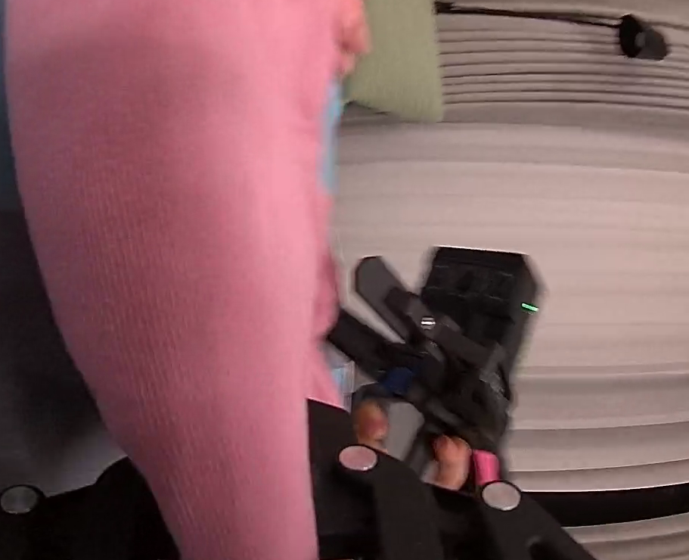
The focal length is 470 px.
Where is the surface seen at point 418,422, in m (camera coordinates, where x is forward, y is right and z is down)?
(0.263, 0.045, 0.083)

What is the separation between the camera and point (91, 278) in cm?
6.4

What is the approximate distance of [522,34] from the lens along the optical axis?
1199 mm

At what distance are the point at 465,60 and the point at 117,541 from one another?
4.662 feet

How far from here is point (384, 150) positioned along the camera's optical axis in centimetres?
133.6

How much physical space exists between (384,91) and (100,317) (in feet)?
3.579

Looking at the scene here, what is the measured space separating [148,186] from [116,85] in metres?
0.019

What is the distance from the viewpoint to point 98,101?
64mm

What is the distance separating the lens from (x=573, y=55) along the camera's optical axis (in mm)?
1160

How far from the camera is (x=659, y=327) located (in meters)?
1.172

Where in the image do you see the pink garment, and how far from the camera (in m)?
(176, 182), 0.068 m

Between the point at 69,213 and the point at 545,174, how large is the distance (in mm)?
1360

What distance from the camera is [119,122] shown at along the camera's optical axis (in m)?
0.065

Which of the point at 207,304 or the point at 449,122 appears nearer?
the point at 207,304

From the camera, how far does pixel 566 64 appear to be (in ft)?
3.834

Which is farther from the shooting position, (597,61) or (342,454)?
(597,61)

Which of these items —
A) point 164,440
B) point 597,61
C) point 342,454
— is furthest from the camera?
point 597,61

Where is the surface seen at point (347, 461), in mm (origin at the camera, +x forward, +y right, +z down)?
(86, 2, 35)
